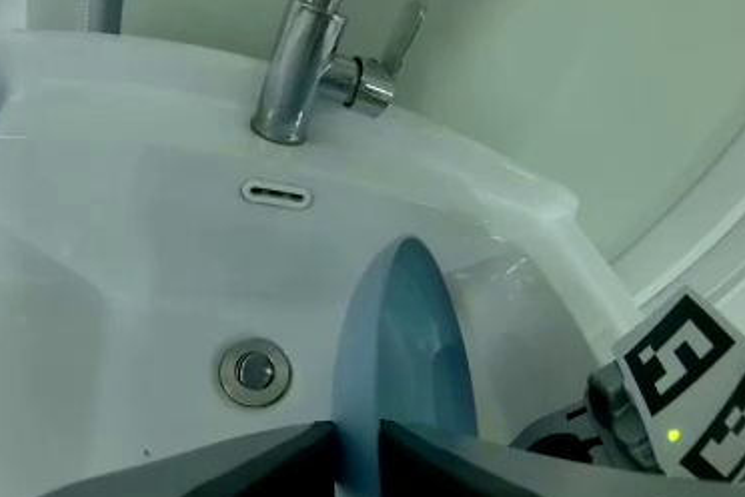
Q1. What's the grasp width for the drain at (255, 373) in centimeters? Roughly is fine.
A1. 6 centimetres wide.

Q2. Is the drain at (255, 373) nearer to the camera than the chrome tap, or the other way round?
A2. The chrome tap is in front.

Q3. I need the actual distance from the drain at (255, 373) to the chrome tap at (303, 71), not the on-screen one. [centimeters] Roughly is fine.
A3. Somewhere around 25 centimetres.

